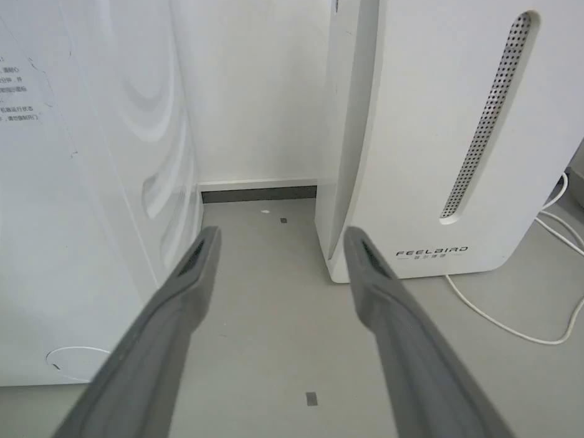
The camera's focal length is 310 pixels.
- Camera distance of the point at column 330, row 427 (m)? Reply in plain English.
- The point at column 330, row 427 appears at a camera distance of 0.463 m.
- Where along the depth axis is the point at column 97, row 40, counting from the camera (m)? Reply in plain English.
- Measured from the camera, the point at column 97, row 40 is 0.272 m away.
- Is the point at column 209, row 93 more distant from the camera than 0.42 m?
- yes
